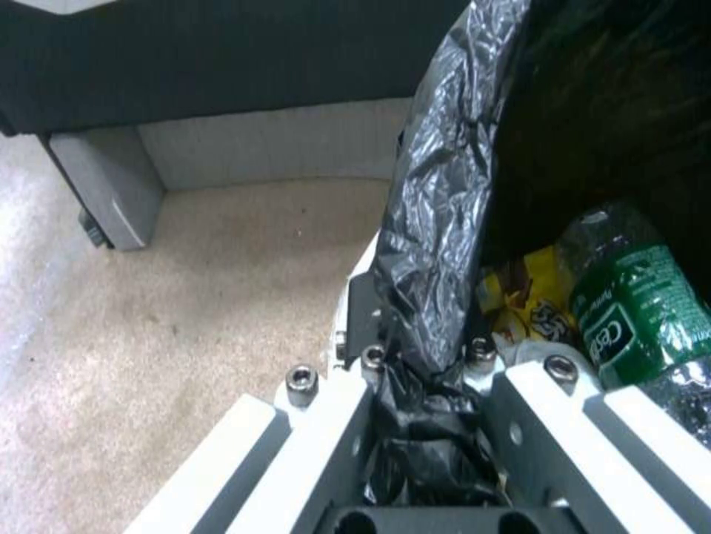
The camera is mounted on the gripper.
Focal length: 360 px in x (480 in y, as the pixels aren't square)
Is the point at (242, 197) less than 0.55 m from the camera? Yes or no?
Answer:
no
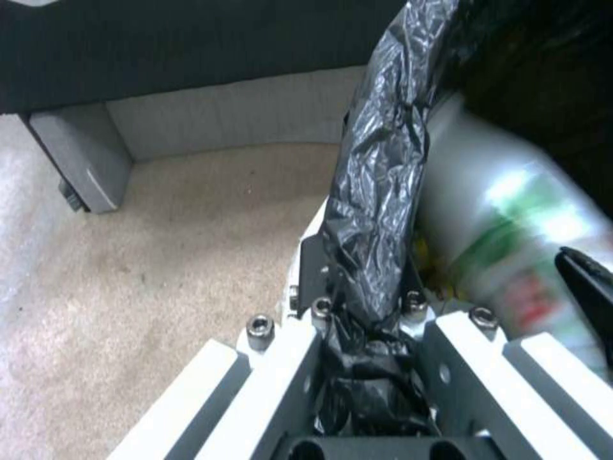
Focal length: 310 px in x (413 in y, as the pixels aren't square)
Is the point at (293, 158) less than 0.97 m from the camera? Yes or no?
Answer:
yes
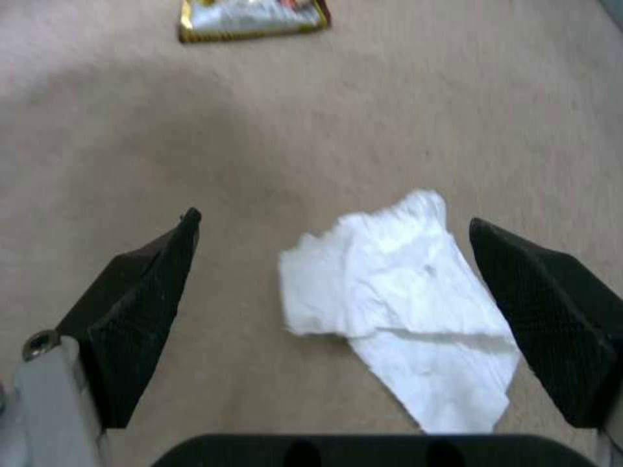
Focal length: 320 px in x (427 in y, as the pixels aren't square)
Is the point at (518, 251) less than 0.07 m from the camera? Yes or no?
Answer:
no
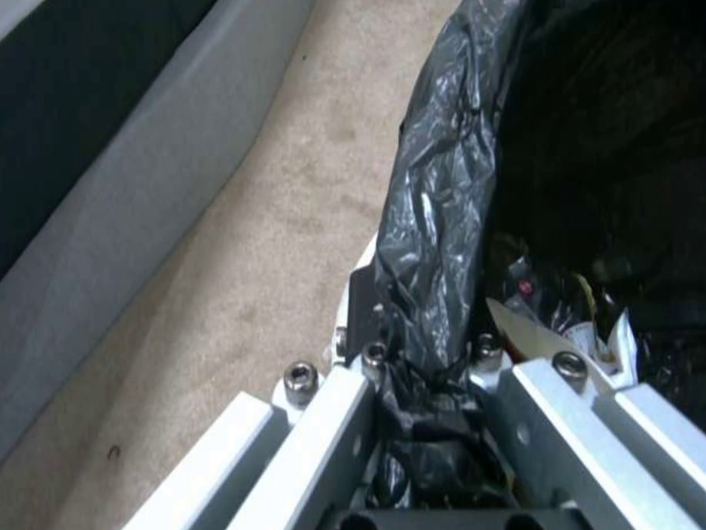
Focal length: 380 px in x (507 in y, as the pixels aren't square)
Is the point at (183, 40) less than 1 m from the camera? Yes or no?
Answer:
yes
